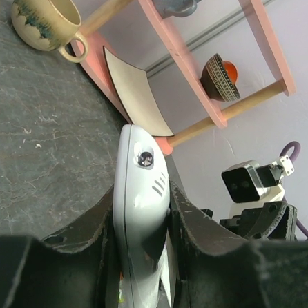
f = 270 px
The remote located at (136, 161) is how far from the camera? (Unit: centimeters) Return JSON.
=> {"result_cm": 9.7}
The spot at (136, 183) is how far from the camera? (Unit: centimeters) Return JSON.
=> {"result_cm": 9.3}
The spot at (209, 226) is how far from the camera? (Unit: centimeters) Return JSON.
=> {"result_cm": 8.8}
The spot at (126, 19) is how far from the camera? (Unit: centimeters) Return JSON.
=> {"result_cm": 73.4}
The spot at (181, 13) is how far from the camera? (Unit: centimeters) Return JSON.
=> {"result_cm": 52.1}
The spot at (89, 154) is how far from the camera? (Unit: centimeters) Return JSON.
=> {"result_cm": 47.5}
